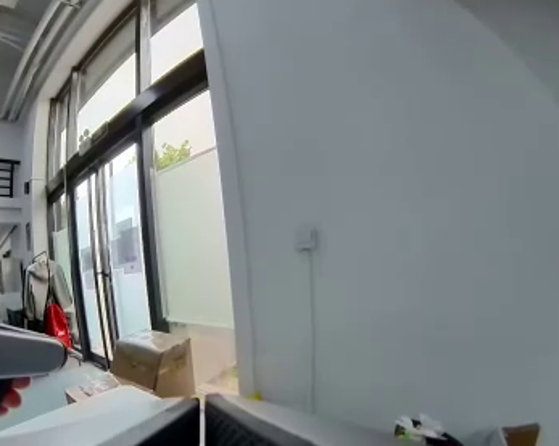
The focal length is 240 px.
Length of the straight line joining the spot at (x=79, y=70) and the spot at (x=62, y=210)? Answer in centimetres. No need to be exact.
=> About 235 cm.
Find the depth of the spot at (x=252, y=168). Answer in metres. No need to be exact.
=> About 1.15 m.
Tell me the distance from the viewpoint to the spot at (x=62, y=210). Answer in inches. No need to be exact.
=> About 100 in.
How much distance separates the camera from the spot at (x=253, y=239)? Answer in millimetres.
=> About 1105 mm.
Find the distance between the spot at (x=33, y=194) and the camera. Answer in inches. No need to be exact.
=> About 97 in.
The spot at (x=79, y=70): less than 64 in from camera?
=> No.
